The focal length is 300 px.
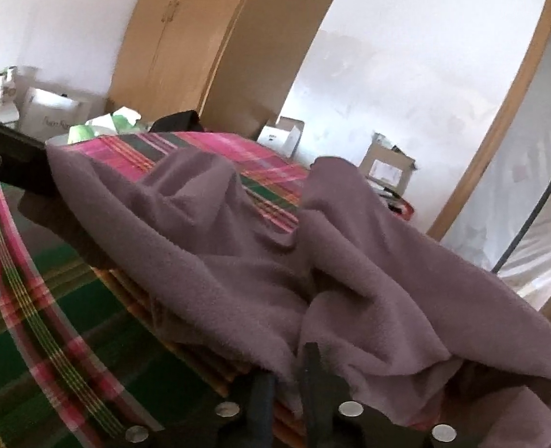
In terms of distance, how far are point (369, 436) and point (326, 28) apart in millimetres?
1678

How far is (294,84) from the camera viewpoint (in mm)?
1482

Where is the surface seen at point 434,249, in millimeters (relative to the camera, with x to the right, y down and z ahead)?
(102, 14, 173)

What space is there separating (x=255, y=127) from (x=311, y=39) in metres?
0.58

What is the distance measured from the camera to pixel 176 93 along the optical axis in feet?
3.76

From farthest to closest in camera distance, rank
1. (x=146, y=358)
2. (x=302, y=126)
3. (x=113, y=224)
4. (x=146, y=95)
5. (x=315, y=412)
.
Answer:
1. (x=302, y=126)
2. (x=146, y=95)
3. (x=146, y=358)
4. (x=113, y=224)
5. (x=315, y=412)

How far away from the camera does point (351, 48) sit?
4.179ft

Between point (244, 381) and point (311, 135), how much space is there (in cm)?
150.7

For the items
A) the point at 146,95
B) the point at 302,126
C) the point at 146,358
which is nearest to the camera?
the point at 146,358

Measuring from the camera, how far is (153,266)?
3.75 inches

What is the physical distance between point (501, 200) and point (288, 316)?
5.336ft

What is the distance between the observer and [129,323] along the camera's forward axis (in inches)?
6.18

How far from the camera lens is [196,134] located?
539 millimetres

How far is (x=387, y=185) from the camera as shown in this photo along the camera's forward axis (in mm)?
1195

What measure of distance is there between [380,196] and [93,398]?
1177 mm

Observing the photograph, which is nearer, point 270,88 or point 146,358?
point 146,358

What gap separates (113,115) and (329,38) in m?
1.14

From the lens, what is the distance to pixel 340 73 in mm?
1339

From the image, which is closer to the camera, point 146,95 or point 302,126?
point 146,95

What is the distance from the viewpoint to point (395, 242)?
0.18m

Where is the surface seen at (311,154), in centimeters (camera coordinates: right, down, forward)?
(18.0, -36.3, 151.1)

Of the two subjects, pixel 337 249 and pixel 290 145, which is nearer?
pixel 337 249

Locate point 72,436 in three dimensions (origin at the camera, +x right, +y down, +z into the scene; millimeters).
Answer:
(-98, 91, 87)
